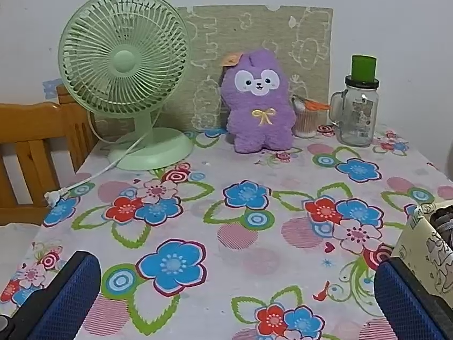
| true distance the green desk fan at pixel (x=125, y=45) to the yellow patterned box at pixel (x=421, y=248) | 471 millimeters |
| camera-to-purple plush toy at pixel (x=254, y=88) distance | 644 millimeters |
| the purple plush toy at pixel (x=254, y=88) - width | 123 millimeters |
